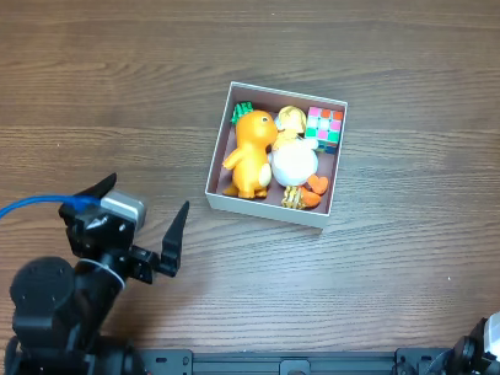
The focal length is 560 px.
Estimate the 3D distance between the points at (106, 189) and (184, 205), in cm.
10.2
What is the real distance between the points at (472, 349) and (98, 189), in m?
0.506
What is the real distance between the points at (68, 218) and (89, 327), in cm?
13.4
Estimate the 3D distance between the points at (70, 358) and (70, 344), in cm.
3.2
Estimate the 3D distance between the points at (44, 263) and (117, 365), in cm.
21.6
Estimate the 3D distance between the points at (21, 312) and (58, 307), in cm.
3.0
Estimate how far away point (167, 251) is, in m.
0.642
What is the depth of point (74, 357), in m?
0.547
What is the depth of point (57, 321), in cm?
50.4
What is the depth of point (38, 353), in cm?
54.1
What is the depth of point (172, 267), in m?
0.656
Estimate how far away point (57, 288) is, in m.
0.510
